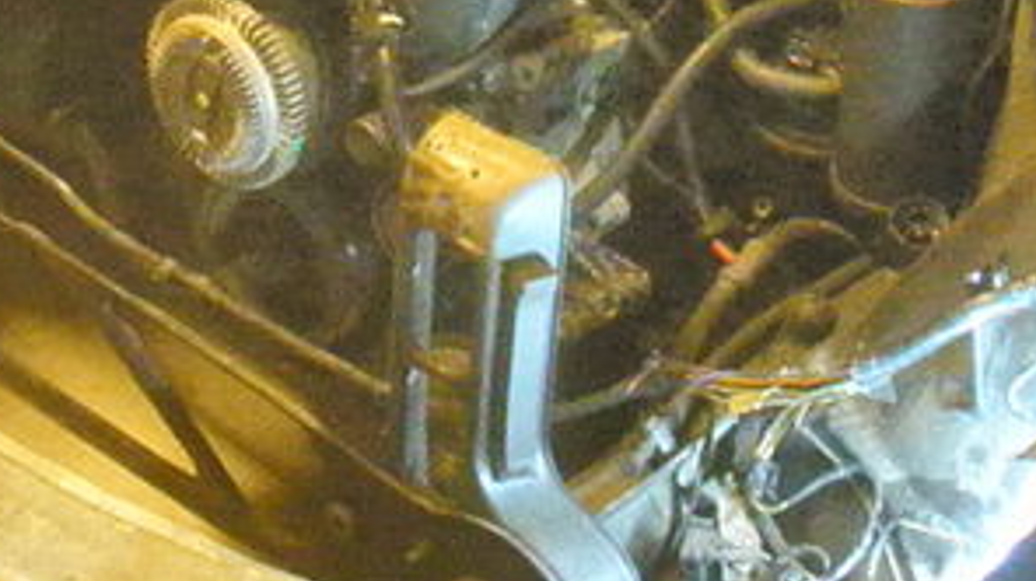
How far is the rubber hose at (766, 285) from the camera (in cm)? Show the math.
Edge pixels: (673, 356), (853, 232)
Physical span ≈ 17.0 cm
Span in pixels = √((853 - 673)² + (356 - 232)²) = 219 px
Focal length ≈ 2460 px
Distance from the camera = focal length · physical span / span in pixels = 2460 · 17.0 / 219 = 191.0 cm
